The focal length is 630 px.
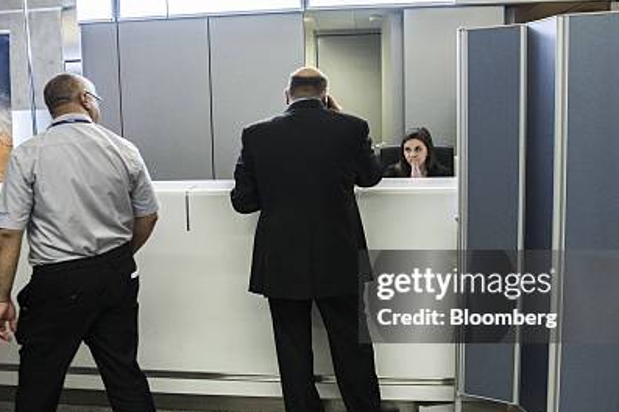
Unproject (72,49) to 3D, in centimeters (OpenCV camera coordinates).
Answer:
(-205, -135, 531)

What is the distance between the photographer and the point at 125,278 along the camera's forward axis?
7.20 ft

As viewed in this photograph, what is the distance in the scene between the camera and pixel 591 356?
2260 millimetres

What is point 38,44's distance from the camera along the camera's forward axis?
5542 millimetres

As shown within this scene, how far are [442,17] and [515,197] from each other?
2878 millimetres

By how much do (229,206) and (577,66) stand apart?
1474mm

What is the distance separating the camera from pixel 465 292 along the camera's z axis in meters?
2.57

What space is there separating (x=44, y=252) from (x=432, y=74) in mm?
3671

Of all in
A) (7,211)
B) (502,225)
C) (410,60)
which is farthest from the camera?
(410,60)

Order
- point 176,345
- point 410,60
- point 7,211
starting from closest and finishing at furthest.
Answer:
point 7,211, point 176,345, point 410,60

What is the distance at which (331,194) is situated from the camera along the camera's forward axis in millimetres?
2387

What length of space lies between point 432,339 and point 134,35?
3.66m

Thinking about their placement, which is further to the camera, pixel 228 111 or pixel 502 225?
pixel 228 111

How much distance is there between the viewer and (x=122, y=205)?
2.17 meters

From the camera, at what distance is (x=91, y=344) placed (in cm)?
221

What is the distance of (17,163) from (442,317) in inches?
70.5

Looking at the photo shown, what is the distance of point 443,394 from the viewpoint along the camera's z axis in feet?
9.33

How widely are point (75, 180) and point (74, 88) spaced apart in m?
0.33

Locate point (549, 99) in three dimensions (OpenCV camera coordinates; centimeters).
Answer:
(83, -37, 224)

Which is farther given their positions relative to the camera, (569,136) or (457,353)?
(457,353)

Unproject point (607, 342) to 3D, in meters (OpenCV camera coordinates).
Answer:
(1.01, 0.47, 2.23)

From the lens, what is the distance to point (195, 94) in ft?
17.0

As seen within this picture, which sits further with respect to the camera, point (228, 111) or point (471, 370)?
point (228, 111)
